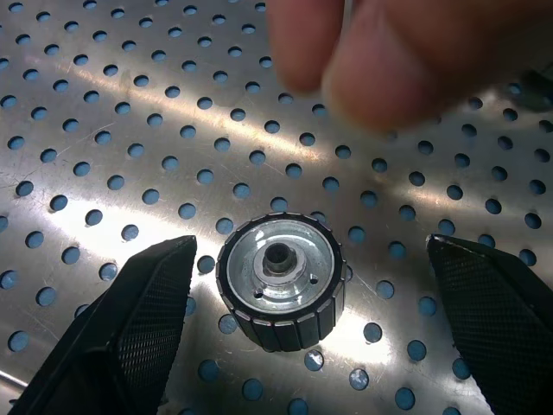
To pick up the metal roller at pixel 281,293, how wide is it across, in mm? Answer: The metal roller at pixel 281,293: about 35 millimeters.
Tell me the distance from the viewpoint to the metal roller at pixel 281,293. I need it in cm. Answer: 9.2 centimeters or so.
